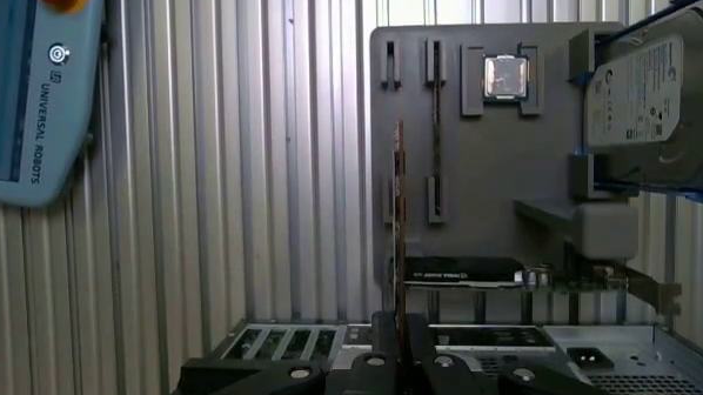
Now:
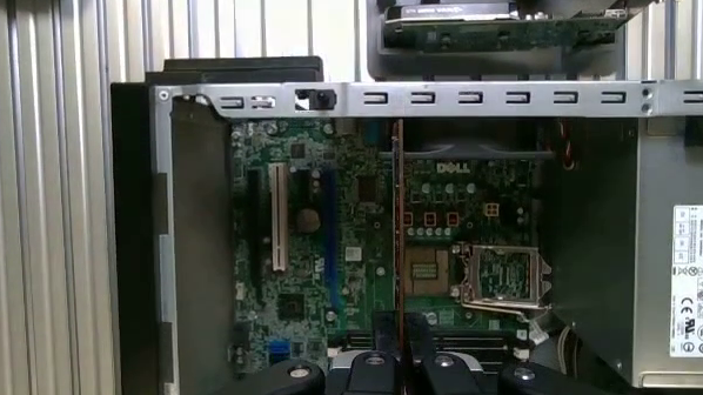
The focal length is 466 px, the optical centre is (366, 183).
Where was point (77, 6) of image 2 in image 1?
[88, 208]
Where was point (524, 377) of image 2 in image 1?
on the gripper
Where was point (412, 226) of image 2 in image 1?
out of view
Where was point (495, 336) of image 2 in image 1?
out of view
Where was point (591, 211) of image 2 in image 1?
out of view
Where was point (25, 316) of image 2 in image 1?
out of view
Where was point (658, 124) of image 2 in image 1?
out of view
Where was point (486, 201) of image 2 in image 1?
out of view
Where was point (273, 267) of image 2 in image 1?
out of view
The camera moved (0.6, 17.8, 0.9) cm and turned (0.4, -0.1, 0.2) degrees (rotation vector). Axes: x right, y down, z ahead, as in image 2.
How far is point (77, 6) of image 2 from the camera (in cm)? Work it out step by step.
Same point in image 1: (88, 208)
Lens distortion: small
Corrected for the turn = (88, 208) rotated by (-0.4, 0.1, -0.2) degrees = (89, 212)
Disparity in y = 212 − 6 = 206 px
Pixels from centre = 212 − 183 = 29 px
Depth = (focal length × move down − pixels from centre × move ahead) ÷ disparity = (466 × 17.8 − 29 × 0.9) ÷ 206 = (8294.8 − 26.1) ÷ 206 = 8268.7 ÷ 206 = 40.1 cm
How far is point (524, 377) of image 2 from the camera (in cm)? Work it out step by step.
Same point in image 1: it moves with the camera, so can't triangulate
Depth ≈ 10.6 cm
